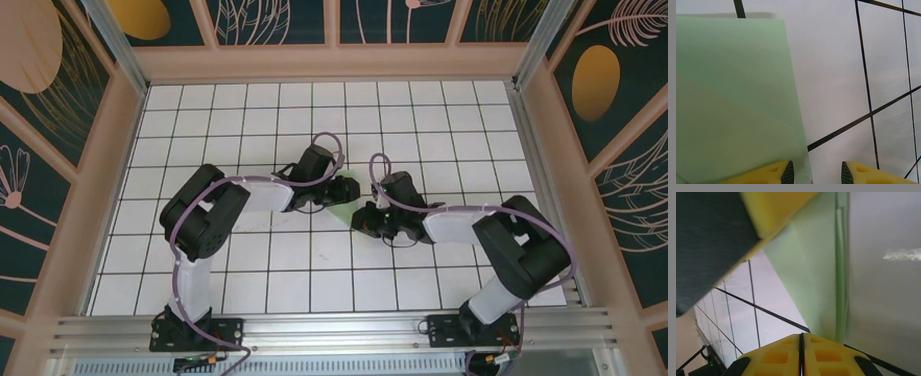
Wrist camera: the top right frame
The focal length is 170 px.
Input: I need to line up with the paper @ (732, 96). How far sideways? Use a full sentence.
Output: The lateral move that lines the hand up with the paper @ (732, 96) is 39 millimeters left.
